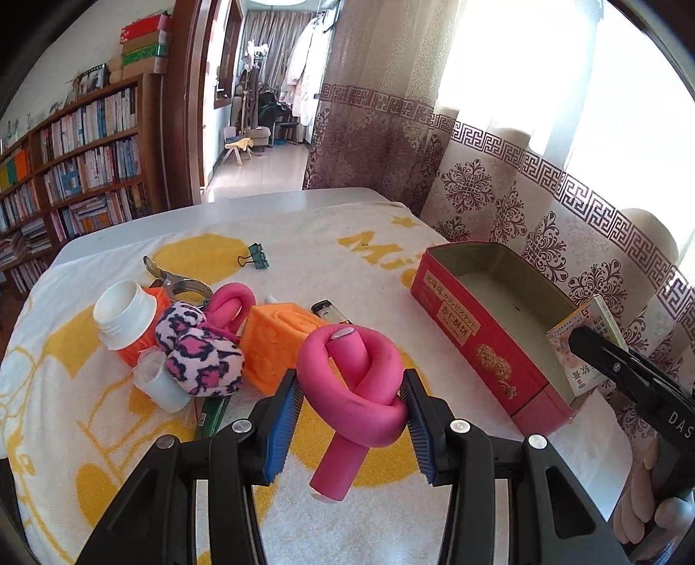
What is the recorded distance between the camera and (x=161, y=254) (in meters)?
0.320

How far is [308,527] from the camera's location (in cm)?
12.9

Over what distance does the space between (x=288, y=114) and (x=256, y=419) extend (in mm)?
4565

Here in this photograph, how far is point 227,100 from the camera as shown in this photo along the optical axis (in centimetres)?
252.4

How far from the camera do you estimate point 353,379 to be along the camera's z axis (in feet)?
0.358

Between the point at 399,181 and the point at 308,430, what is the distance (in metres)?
0.591

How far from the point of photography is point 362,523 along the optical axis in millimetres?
134

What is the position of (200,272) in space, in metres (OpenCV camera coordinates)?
(-0.195, -0.043, 0.302)

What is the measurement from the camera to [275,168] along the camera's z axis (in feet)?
9.267

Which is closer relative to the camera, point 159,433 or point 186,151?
point 159,433

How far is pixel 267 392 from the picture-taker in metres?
0.174

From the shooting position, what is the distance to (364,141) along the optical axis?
530 millimetres

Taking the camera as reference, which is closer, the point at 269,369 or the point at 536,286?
the point at 269,369

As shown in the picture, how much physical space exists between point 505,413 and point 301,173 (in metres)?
3.116

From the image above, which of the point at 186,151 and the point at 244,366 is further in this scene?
the point at 186,151

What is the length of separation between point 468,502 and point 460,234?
669 mm

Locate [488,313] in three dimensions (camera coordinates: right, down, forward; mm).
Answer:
(125, 7, 222)

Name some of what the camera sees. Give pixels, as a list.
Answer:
- knotted pink foam tube [352,382]
